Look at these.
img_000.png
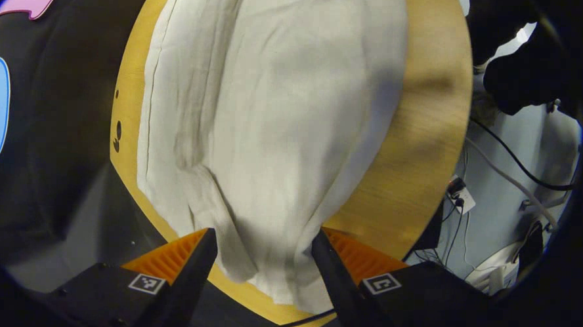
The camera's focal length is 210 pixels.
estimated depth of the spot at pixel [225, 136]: 188 mm.
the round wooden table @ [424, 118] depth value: 113 mm.
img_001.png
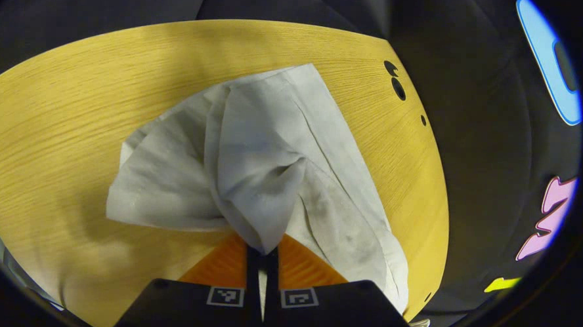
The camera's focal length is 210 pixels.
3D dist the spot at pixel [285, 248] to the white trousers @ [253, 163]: 73 mm.
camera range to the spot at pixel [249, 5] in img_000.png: 148 mm.
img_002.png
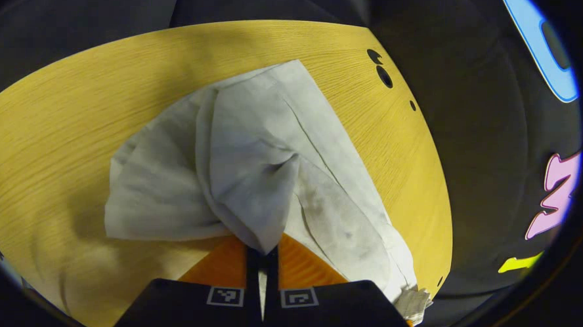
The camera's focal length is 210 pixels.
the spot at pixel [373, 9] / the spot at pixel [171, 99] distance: 448 mm.
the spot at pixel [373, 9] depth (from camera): 305 mm.
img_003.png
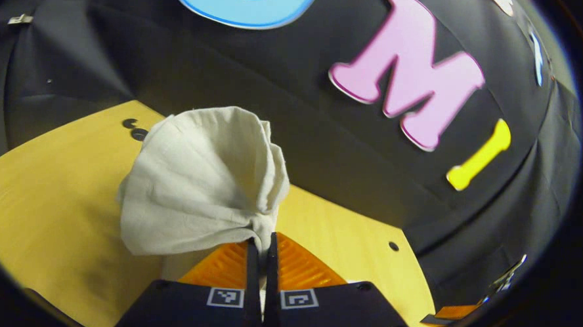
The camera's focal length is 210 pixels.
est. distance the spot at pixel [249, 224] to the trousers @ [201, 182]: 48 mm.
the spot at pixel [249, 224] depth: 130 mm.
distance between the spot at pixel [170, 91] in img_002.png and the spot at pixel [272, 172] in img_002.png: 111 mm.
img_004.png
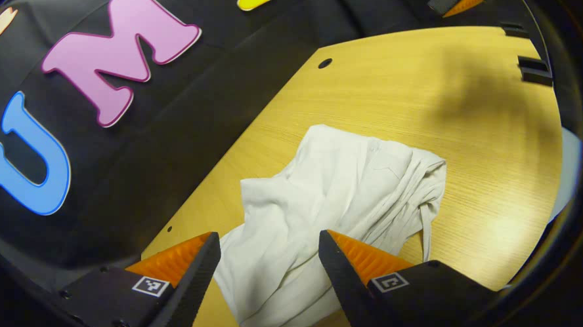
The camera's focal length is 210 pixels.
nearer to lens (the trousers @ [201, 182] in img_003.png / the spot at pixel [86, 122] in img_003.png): The trousers @ [201, 182] in img_003.png.
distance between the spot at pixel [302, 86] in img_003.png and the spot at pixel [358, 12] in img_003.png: 213 mm.
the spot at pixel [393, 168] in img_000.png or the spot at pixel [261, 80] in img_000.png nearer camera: The spot at pixel [393, 168] in img_000.png.
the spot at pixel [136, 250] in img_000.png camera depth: 494 mm.
